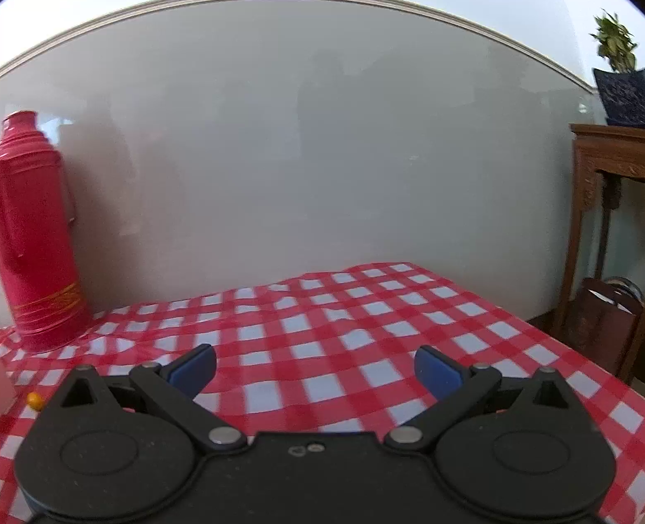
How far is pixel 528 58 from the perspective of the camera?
0.560 m

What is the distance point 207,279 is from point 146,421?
0.474m

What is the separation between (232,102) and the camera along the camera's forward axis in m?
0.440

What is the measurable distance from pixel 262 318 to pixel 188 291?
186 millimetres

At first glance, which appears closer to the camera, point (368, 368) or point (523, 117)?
point (368, 368)

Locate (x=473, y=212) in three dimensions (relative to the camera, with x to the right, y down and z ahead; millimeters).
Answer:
(333, -111, 618)

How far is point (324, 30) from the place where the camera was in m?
0.441

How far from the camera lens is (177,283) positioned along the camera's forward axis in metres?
0.487

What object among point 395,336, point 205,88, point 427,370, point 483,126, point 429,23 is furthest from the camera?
point 483,126

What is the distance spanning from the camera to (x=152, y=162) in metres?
0.428

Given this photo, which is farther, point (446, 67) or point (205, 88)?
point (446, 67)

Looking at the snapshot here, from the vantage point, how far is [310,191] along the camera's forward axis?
1.683ft

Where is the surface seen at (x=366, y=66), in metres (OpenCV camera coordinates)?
(0.082, -0.359, 0.480)

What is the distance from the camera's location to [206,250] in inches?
19.25

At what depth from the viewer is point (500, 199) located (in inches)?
24.88

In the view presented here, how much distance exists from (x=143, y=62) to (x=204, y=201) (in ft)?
0.933

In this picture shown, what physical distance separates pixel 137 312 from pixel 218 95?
37.5 centimetres

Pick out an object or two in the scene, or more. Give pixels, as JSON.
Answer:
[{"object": "potted plant", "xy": [621, 78]}, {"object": "small orange fruit", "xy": [34, 400]}]
